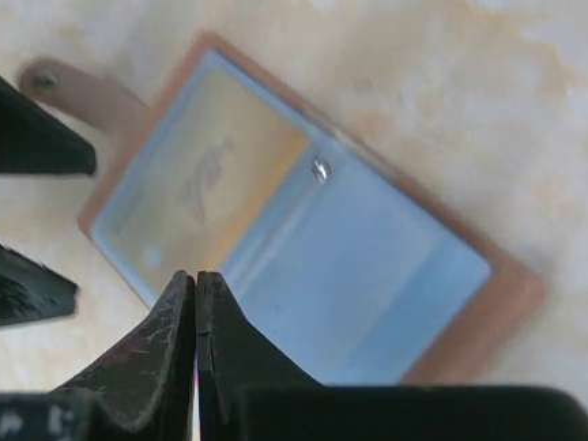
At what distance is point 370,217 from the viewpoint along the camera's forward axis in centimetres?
21.1

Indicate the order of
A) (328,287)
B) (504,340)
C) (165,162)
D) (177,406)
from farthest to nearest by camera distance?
(165,162) → (328,287) → (504,340) → (177,406)

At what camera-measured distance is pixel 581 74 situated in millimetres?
189

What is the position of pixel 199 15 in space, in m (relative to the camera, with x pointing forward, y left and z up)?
(0.241, 0.040, 0.086)

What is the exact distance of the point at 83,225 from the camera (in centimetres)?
25.7

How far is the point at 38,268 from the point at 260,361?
0.108 meters

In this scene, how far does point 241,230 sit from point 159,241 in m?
0.037

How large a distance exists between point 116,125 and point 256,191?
7.7cm

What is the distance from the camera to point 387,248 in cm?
20.9

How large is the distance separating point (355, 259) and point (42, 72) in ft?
0.578

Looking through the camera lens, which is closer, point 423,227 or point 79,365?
point 423,227

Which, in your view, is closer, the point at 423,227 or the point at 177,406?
the point at 177,406

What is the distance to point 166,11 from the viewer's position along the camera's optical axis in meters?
0.248

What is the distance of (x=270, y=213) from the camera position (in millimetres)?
225

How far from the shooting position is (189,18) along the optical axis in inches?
9.58

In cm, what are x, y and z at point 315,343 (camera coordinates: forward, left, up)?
(21.6, -0.7, -4.4)

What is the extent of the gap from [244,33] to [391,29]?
5.9 cm

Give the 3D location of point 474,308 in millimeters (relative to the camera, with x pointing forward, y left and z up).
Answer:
(198, -57, -28)

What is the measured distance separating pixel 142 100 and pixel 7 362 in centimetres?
14.6

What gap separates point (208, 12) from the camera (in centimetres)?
24.0

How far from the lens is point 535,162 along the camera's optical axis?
0.633 ft

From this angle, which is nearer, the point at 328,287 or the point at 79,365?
the point at 328,287

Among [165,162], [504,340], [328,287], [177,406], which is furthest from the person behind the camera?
[165,162]
